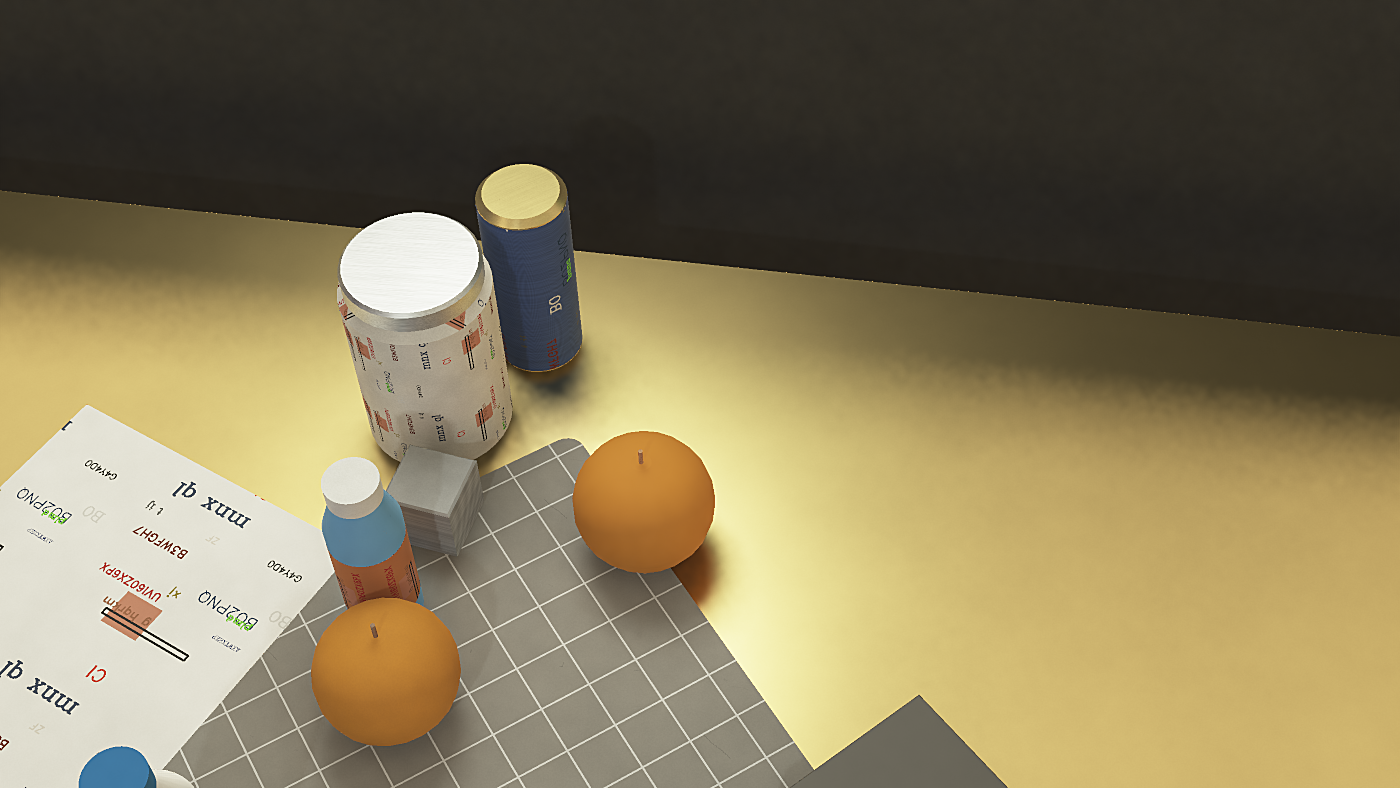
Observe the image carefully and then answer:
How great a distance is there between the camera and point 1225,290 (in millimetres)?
1244

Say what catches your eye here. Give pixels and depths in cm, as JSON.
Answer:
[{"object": "jar", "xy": [425, 336], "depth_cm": 96.3}, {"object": "block", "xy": [437, 498], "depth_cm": 99.2}]

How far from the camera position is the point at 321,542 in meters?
1.024

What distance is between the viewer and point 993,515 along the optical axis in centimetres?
102.9

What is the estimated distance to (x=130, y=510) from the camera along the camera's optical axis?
104.1 centimetres

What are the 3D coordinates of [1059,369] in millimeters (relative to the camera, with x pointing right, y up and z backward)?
(223, 15, -1097)

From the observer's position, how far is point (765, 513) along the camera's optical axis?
40.65 inches

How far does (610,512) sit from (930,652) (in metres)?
0.192

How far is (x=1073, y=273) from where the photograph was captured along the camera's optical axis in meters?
1.255

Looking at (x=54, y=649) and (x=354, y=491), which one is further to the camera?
(x=54, y=649)

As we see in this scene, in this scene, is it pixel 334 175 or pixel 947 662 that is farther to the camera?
pixel 334 175

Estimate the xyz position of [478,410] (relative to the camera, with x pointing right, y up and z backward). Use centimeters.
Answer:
(-12.8, -1.0, -102.6)

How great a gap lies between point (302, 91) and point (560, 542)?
0.416 meters

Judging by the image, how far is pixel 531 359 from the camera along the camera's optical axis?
42.87 inches

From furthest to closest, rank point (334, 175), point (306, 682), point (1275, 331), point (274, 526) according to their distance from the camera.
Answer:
point (334, 175) > point (1275, 331) > point (274, 526) > point (306, 682)

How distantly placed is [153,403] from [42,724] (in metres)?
0.223

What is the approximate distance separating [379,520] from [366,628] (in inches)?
2.19

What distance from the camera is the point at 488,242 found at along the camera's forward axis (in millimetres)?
1021
